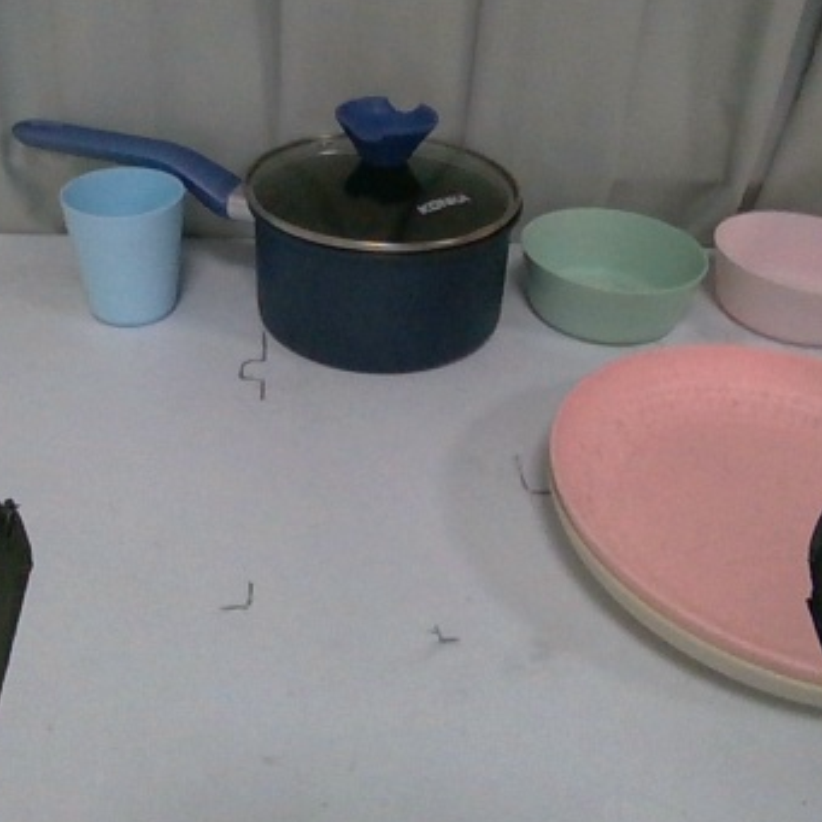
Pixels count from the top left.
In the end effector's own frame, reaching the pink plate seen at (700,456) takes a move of 0.196m right, 0.249m down and 0.319m forward.
